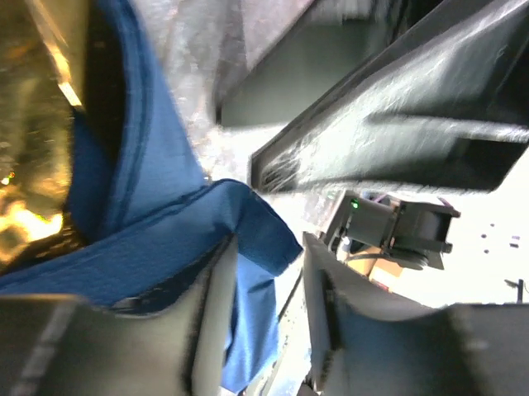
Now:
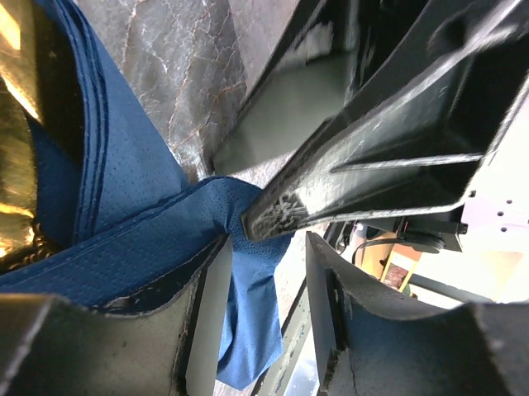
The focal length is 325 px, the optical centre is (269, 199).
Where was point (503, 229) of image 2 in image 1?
[486, 251]
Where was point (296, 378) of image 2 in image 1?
[275, 389]
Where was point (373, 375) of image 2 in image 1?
on the gripper
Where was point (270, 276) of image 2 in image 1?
[271, 280]
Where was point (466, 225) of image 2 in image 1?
[451, 245]
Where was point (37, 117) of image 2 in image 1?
[81, 105]
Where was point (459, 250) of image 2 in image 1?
[442, 268]
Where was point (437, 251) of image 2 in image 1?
[421, 267]
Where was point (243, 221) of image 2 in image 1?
moved
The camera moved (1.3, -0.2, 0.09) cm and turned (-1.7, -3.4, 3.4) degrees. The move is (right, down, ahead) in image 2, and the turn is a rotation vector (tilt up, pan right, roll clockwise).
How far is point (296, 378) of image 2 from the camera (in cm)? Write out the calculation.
In image 1: (275, 389)
Lens distortion: small
Without the rotation = (275, 389) rotated by (1.7, 3.4, -3.4) degrees = (305, 376)
Shift in x = 305 - 296 = 9 px, too small to triangulate
Estimated depth ≈ 42.7 cm
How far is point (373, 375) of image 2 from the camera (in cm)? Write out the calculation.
In image 1: it moves with the camera, so can't triangulate
Estimated depth ≈ 5.9 cm
